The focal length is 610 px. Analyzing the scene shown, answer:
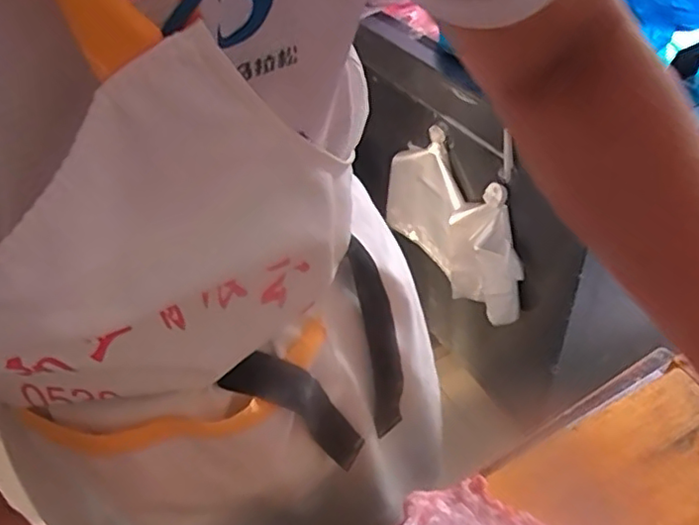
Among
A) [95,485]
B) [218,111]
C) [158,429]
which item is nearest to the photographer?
[218,111]

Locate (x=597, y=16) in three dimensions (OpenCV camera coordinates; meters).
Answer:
(0.134, -0.132, 0.328)

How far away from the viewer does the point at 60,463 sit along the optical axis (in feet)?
1.48

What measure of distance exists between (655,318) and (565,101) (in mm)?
129

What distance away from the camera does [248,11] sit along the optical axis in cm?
22.2

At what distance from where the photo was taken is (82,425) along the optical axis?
401 millimetres

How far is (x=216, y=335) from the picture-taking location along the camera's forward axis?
14.13 inches

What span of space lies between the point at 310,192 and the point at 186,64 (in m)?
0.14

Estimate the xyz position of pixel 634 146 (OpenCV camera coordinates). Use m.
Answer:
(0.153, -0.062, 0.326)

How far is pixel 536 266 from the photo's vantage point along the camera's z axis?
41.66 inches

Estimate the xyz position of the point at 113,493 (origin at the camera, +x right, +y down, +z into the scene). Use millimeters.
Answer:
(-175, 172, 452)

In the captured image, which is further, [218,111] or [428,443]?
[428,443]

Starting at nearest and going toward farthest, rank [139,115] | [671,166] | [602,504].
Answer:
[139,115]
[671,166]
[602,504]

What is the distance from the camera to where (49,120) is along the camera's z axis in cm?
19.1

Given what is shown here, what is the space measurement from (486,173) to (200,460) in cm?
81.8

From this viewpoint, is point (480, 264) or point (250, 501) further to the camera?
point (480, 264)

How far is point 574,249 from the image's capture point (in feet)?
3.24

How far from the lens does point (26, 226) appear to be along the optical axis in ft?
0.59

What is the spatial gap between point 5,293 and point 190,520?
36.1cm

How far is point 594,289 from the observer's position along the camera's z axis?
164.4 centimetres

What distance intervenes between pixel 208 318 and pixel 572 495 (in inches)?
13.58

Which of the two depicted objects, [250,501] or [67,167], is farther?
[250,501]

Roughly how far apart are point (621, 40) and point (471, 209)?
0.77 meters
